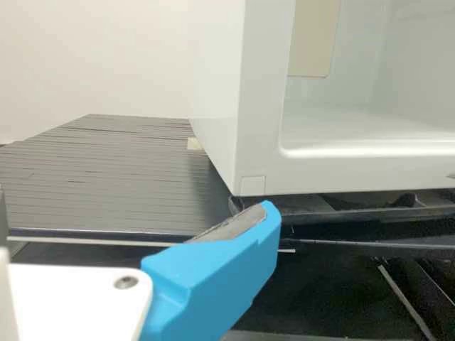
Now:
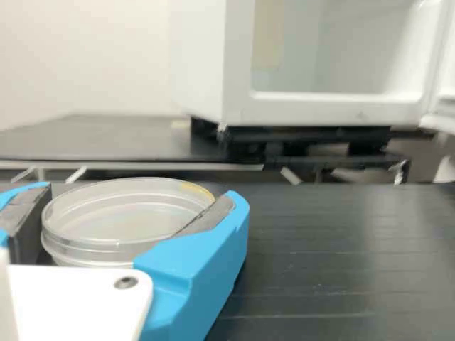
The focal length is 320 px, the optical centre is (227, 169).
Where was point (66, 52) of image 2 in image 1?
[77, 97]
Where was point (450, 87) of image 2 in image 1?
out of view
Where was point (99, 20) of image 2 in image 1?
[113, 65]
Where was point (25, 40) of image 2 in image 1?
[34, 83]
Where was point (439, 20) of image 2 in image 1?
out of view
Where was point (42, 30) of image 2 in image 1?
[52, 74]
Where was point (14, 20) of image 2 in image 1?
[24, 63]
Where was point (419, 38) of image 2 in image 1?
out of view
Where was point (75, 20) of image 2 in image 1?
[87, 65]
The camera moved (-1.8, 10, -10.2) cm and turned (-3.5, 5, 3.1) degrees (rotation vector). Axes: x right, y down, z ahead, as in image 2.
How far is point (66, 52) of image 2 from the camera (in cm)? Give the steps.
Match in image 1: (77, 97)
Lens distortion: small
With the camera's turn undone = (77, 97) rotated by (3.5, -5, -3.1) degrees = (34, 82)
Disparity in x = 34 - 66 = -32 px
Pixels from centre = 34 - 227 = -193 px
Depth = (focal length * move right - pixels from centre * move ahead) / disparity = (320 * (-1.8) - (-193) * (-10.2)) / (-32) = (-576 - 1968.6) / (-32) = -2544.6 / (-32) = 79.5 cm
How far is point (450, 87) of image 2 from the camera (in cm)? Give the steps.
Match in image 1: out of view, so can't triangulate
Estimated depth: about 41.2 cm
